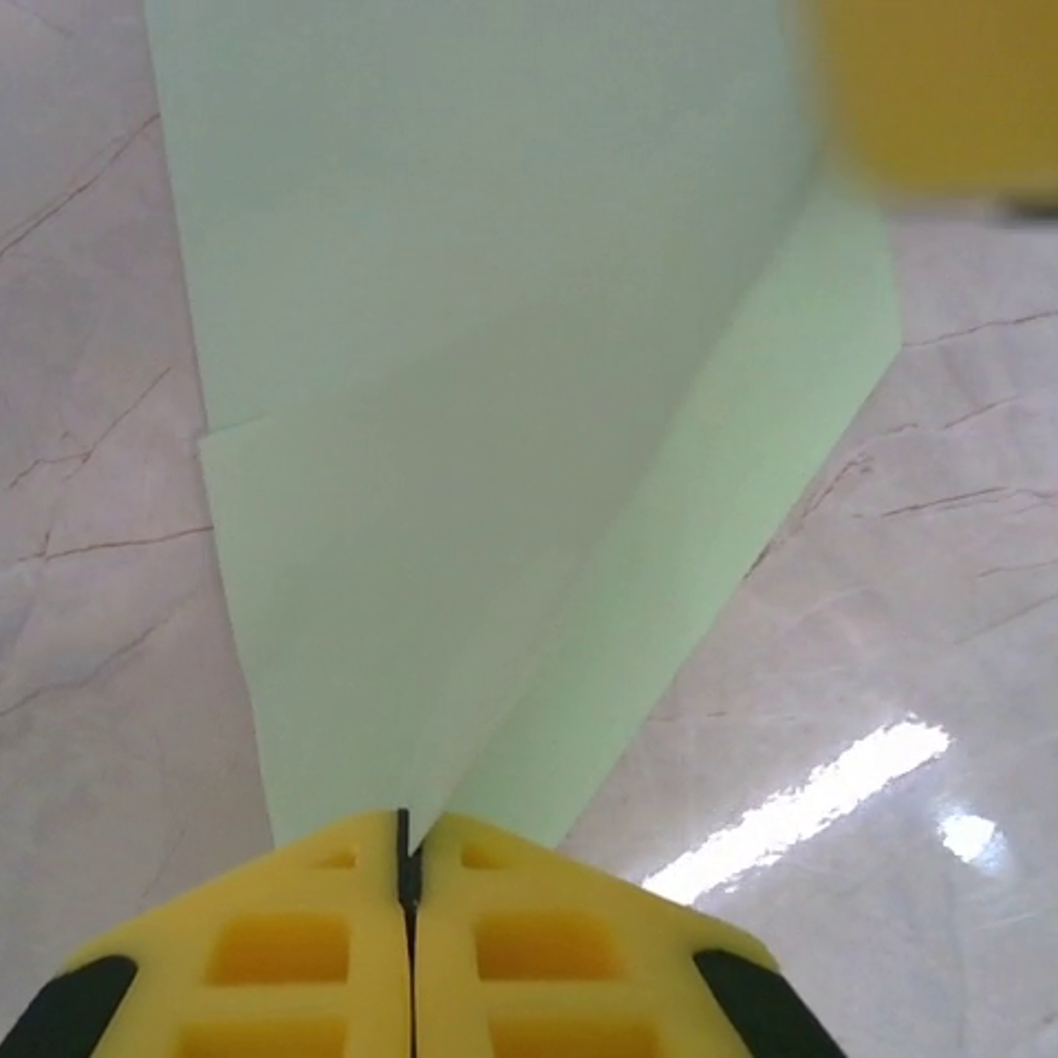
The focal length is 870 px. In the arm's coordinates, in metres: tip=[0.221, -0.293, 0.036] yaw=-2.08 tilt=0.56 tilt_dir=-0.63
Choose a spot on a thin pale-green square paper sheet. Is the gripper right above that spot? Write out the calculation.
Thin pale-green square paper sheet: pixel (541, 292)
Going straight down, the gripper lands at: (398, 814)
Offset right in the picture ≈ 0.021 m
Offset up in the picture ≈ 0.071 m
Picture right, in the arm's axes = (cos(yaw), sin(yaw)) = (cos(-2.08), sin(-2.08)) = (-0.487, -0.873)
Picture up, in the arm's axes = (-sin(yaw), cos(yaw)) = (0.873, -0.487)
Move = offset right × picture right + offset up × picture up = 0.021 × (-0.487, -0.873) + 0.071 × (0.873, -0.487) = (0.052, -0.053) m
Target = tip + move = (0.221, -0.293) + (0.052, -0.053) = (0.273, -0.346) m
Length of the move = √(0.052² + (-0.053)²) = 0.074 m
Lined up (within 0.02 m)? 0.074 ≥ 0.02, so no
